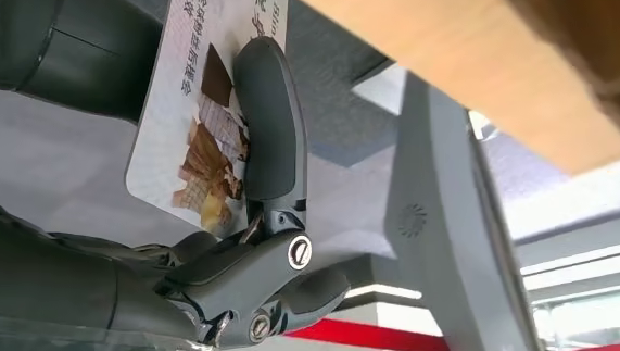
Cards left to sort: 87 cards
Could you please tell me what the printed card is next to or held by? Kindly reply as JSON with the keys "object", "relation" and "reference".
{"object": "printed card", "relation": "held by", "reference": "dark grey gripper"}

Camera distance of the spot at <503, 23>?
30.1 cm

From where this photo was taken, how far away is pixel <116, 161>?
189.1 cm

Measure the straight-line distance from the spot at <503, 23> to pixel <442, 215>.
94.5 cm

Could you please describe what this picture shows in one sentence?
A dark grey robotic gripper is holding a pale card printed with Chinese characters and a brown and tan picture, with a tan surface at the upper right and a grey panel and a red stripe in the background.

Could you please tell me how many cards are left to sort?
There are 87 cards left to sort.

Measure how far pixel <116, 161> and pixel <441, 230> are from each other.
134.4 cm

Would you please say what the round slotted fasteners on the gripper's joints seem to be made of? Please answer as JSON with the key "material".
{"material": "metal"}

